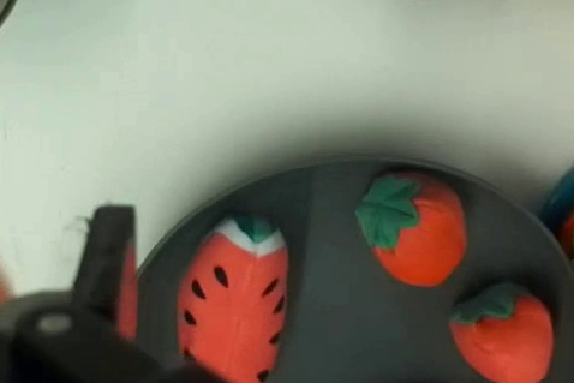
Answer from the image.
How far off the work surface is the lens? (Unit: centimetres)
40.9 centimeters
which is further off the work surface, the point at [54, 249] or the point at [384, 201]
the point at [384, 201]
